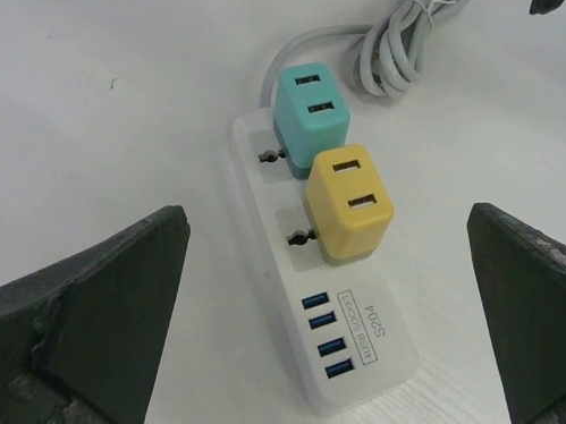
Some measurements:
Image-space vertical direction needed to move the teal plug at (x=311, y=115) onto the yellow plug at (x=348, y=200): up or down?
Answer:
down
Is the white power strip more than 8 inches distant from the gripper fingertips along a straight line?
Answer:
no
